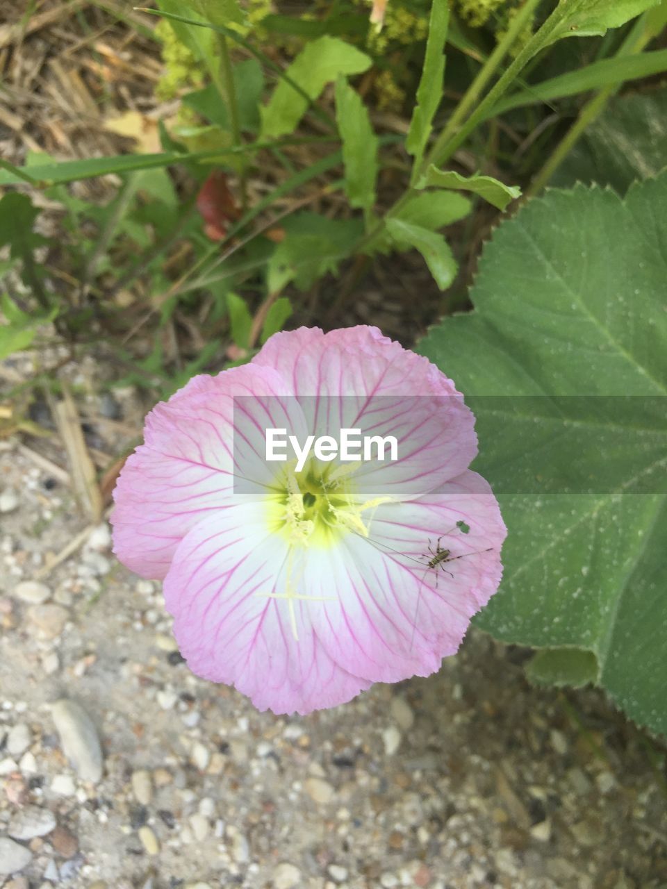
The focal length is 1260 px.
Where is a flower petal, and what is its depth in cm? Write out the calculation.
Position in the image: (377, 403)
Edge pixels: (276, 333), (466, 469)
Apparent size = √((466 - 276)² + (469 - 333)²) = 234 px
True size ≈ 3.1 cm
Distance = focal length × true size / apparent size = 1260 × 3.1 / 234 = 16.7 cm
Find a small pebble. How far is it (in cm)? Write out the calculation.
Position in the image: (78, 739)
Edge pixels: (62, 699), (96, 783)
Apparent size = √((96 - 62)² + (783 - 699)²) = 91 px
True size ≈ 1.5 cm
Distance = focal length × true size / apparent size = 1260 × 1.5 / 91 = 20.8 cm
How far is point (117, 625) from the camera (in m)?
0.218
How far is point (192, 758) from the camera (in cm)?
21.4
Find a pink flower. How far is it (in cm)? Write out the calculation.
Position in the image: (315, 526)
Edge pixels: (117, 502), (501, 539)
Apparent size = √((501 - 117)² + (539 - 502)²) = 386 px
True size ≈ 5.2 cm
Distance = focal length × true size / apparent size = 1260 × 5.2 / 386 = 17.0 cm
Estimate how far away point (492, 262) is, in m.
0.205
